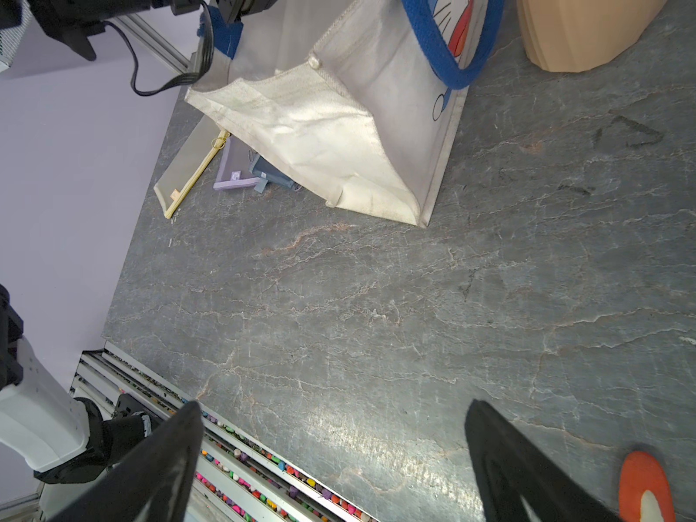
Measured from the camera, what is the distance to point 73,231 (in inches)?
23.64

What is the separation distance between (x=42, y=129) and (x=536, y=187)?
853 mm

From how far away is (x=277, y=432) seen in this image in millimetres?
391

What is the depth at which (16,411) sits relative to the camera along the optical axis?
10.66 inches

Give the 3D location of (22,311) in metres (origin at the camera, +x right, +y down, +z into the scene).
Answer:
(-0.658, 0.094, 0.557)

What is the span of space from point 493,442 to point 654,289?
0.285m

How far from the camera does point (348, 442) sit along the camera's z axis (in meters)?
0.348

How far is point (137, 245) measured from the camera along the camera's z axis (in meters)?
0.654

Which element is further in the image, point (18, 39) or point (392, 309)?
point (18, 39)

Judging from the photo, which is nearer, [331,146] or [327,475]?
[331,146]

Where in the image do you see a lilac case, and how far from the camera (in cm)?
(235, 180), 52.3 cm

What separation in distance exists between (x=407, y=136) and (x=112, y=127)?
28.25 inches

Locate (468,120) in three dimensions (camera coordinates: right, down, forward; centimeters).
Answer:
(14.8, -16.2, 36.7)

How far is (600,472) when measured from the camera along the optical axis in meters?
0.255

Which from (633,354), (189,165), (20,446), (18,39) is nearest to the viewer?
(633,354)

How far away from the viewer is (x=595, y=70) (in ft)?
1.041

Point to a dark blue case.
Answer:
[273, 173]

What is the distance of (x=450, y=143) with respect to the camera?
1.202 ft

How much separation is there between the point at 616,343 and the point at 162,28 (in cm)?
99.2
